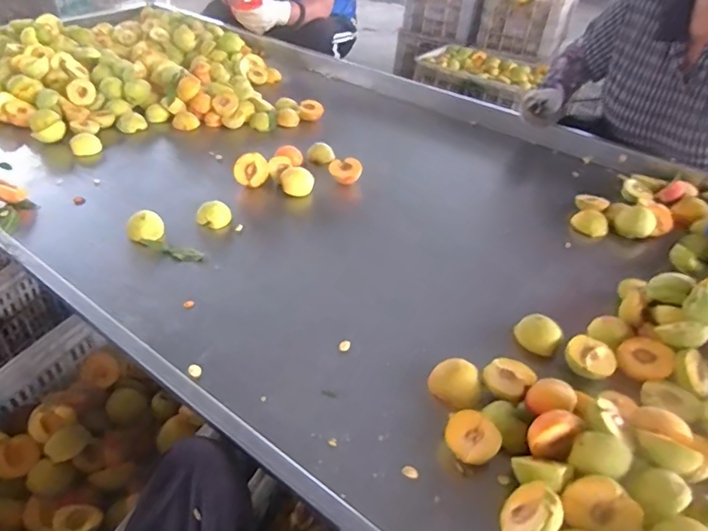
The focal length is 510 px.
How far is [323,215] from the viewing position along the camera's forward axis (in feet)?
3.351

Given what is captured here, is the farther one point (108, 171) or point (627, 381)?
point (108, 171)

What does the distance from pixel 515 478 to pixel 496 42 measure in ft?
7.745

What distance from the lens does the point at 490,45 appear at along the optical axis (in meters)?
2.499

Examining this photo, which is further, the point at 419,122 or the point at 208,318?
the point at 419,122

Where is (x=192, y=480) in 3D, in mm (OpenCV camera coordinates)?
(-157, 209, 479)

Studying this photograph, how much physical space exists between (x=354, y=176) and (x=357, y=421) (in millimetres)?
563

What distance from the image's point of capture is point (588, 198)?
1.066 meters

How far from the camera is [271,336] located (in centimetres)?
71.9

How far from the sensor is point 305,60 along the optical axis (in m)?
1.661

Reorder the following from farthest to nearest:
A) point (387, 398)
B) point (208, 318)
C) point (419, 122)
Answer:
point (419, 122), point (208, 318), point (387, 398)

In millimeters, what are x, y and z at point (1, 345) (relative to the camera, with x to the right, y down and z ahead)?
(-710, 161, 965)

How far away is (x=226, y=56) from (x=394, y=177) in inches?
28.69

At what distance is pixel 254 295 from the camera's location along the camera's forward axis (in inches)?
30.85

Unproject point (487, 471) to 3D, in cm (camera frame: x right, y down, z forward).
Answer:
(14.8, 23.3, 58.6)

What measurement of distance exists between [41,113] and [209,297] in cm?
67.8

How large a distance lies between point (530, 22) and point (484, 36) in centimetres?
20.7

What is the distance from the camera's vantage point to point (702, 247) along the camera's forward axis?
95.1 cm

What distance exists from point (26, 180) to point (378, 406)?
0.816 m

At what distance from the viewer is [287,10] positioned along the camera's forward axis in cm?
170.2

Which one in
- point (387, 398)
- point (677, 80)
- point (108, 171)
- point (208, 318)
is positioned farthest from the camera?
point (677, 80)

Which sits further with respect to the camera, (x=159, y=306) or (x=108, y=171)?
(x=108, y=171)

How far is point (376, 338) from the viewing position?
0.742 m
